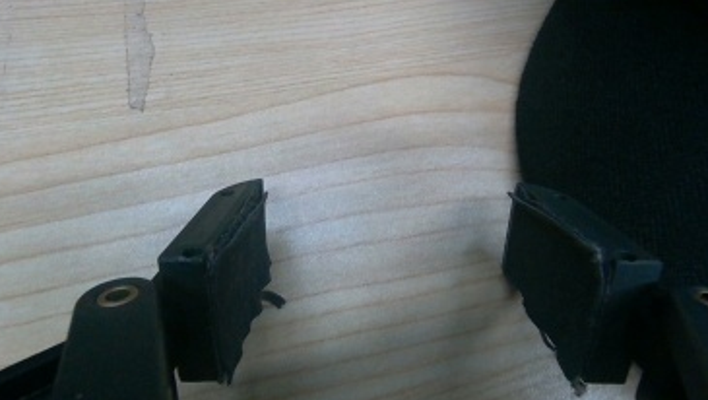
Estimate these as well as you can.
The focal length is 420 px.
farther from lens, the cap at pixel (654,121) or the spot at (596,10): spot at (596,10)
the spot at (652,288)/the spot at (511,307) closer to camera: spot at (652,288)
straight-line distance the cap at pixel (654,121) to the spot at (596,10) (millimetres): 53
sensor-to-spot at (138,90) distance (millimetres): 148
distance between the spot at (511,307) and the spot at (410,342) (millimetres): 38
